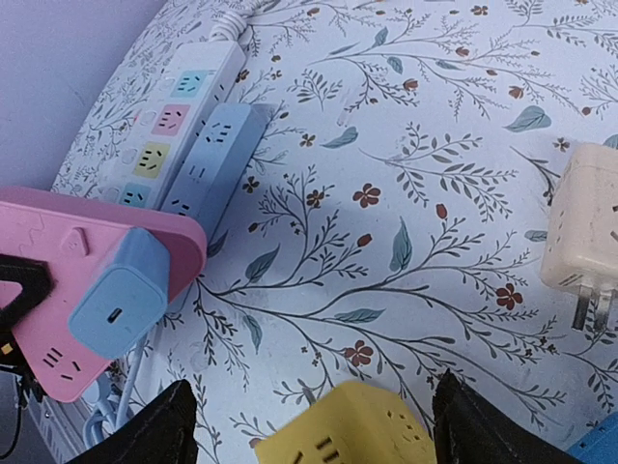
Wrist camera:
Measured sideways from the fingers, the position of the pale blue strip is 7.9 cm left.
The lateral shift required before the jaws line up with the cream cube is 10.5 cm right.
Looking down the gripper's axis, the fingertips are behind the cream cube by 2.6 cm.
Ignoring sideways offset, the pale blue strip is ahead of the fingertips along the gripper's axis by 17.6 cm.
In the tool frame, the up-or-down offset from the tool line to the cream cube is 4.7 cm up.
